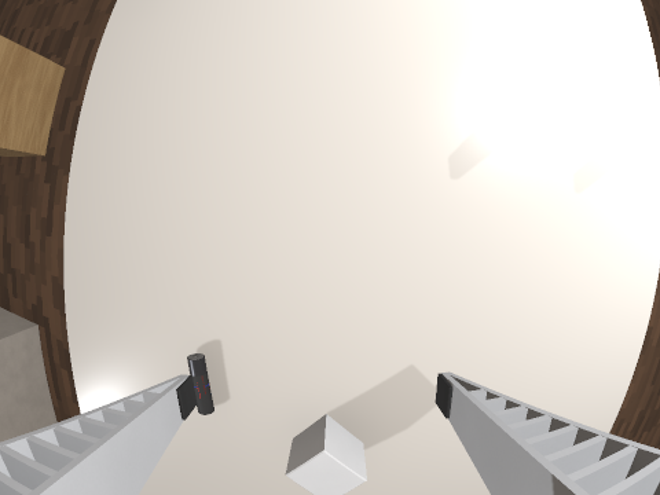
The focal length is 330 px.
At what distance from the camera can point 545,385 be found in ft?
0.76

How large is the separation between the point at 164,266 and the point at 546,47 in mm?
371

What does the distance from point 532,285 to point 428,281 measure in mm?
91

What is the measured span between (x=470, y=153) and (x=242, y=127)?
0.17m

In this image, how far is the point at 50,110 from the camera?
0.79 metres

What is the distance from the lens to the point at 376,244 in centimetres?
22.6

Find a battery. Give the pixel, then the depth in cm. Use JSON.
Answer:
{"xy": [201, 382], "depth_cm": 22.5}

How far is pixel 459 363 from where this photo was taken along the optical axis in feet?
0.76

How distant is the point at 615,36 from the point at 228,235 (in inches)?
16.97

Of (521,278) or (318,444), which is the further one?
(521,278)

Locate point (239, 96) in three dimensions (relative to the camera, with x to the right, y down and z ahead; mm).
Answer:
(-67, -111, 219)

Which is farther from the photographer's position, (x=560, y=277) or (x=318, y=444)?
(x=560, y=277)

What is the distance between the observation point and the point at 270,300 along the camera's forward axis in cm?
23.1

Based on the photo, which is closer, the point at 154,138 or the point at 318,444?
the point at 318,444

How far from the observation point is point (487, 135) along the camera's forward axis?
217mm

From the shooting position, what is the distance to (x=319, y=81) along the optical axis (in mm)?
217

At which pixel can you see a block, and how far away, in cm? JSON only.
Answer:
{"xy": [326, 458], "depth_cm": 19.1}

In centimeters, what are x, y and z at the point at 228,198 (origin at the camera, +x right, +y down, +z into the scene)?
(-7.2, -3.5, 22.6)

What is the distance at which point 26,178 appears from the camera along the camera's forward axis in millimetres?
838
